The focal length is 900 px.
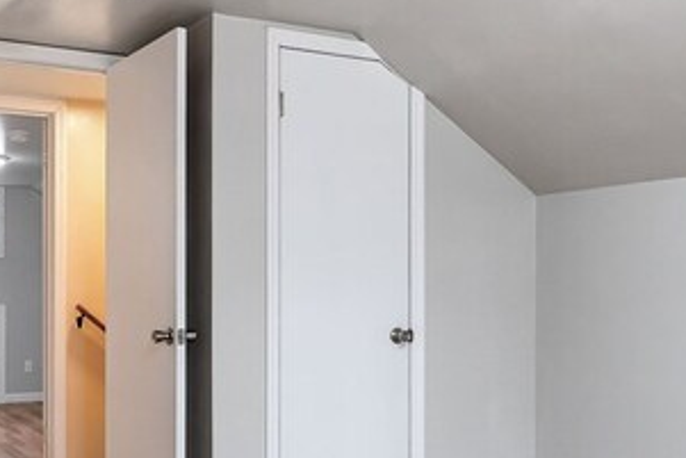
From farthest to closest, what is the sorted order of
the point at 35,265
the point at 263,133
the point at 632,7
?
1. the point at 35,265
2. the point at 263,133
3. the point at 632,7

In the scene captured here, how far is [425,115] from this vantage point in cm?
384

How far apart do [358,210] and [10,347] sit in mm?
5978

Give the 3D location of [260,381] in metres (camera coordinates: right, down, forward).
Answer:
(-0.31, 0.58, 3.35)

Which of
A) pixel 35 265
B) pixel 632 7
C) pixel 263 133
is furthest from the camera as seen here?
pixel 35 265

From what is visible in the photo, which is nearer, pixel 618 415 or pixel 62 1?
pixel 62 1

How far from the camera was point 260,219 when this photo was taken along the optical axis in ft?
11.1

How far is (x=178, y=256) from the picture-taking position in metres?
3.19

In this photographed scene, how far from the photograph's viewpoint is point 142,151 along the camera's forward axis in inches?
136

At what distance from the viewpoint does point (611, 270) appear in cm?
375

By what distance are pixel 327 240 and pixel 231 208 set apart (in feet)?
1.39

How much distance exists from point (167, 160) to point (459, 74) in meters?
1.18

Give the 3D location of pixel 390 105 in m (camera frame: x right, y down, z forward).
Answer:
(0.18, -0.49, 3.74)

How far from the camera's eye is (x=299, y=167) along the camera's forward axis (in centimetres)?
349

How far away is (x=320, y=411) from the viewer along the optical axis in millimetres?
3480

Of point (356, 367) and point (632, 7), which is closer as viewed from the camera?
point (632, 7)

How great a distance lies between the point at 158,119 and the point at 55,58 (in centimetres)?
62

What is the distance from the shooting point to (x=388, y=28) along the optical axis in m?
3.52

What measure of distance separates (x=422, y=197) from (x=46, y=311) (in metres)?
2.20

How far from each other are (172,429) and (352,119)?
55.2 inches

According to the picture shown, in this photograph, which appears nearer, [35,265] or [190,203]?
[190,203]

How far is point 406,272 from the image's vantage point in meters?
3.74

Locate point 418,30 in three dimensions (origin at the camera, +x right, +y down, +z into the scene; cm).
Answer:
(27, -73, 346)
